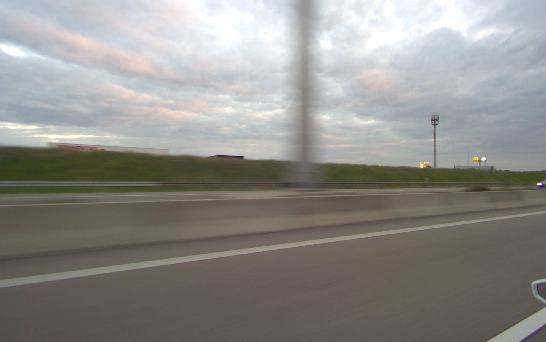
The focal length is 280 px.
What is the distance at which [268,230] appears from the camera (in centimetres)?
682

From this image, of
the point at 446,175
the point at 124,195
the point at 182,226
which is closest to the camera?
the point at 182,226

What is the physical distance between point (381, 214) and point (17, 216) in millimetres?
8842

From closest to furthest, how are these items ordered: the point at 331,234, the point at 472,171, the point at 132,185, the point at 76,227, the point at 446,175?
1. the point at 76,227
2. the point at 331,234
3. the point at 132,185
4. the point at 446,175
5. the point at 472,171

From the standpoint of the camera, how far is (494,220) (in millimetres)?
9943

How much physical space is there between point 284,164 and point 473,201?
86.1 feet

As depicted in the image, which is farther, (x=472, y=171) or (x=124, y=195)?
(x=472, y=171)

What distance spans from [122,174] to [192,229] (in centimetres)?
2302

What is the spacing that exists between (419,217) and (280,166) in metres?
27.0

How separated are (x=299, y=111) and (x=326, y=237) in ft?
12.7

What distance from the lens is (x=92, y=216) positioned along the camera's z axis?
5.14 m

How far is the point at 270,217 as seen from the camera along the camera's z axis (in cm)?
700

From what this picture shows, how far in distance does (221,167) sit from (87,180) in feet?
41.1

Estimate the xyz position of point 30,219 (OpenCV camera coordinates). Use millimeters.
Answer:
(-4075, 785, 4763)

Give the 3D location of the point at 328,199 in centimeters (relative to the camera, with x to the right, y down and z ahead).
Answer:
(158, 79, 800)

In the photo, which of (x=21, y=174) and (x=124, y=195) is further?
(x=21, y=174)

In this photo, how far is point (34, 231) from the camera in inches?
185

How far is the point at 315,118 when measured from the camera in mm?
8978

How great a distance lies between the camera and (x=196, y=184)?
23988 millimetres

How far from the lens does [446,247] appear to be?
19.9 feet

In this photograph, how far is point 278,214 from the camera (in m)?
7.12

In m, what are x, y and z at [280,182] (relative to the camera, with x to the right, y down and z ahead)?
(0.85, 1.25, 33.05)

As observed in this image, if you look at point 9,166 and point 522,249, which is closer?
point 522,249
